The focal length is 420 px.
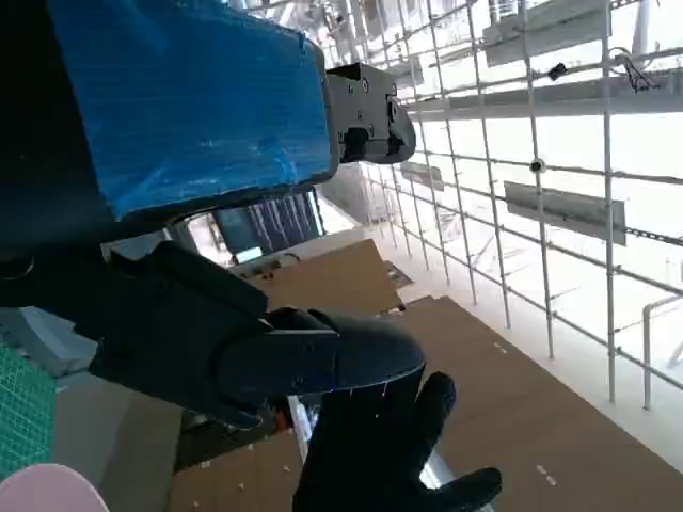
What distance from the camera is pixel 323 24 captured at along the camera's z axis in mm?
4668

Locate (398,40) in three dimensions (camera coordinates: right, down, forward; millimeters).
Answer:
(594, -2226, 4228)

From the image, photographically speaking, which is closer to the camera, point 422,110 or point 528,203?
point 528,203

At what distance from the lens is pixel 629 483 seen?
1.946m

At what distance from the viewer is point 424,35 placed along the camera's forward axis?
12.793ft

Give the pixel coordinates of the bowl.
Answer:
(49, 489)

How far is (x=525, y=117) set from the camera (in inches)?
122.10

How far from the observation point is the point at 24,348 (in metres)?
1.030

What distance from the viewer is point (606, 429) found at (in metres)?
2.224

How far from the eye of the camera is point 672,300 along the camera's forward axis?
247.8 cm

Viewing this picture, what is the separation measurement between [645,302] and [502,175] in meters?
1.483

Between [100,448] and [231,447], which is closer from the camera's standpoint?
[100,448]

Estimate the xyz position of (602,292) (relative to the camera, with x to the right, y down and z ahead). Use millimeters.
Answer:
(1870, 243, 2959)

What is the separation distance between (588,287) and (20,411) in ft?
11.225

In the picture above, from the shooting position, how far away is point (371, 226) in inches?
224.89

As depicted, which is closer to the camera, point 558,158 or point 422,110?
point 558,158

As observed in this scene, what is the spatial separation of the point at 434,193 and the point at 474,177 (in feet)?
2.489

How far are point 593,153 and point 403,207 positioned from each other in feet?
9.168
